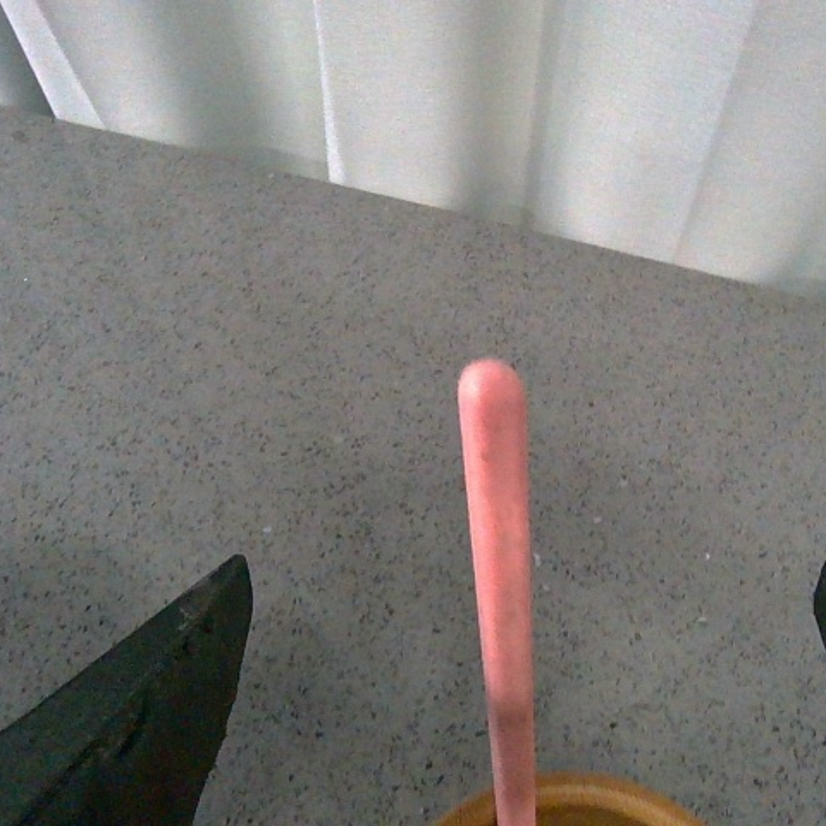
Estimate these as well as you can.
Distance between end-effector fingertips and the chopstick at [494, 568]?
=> 1.1 centimetres away.
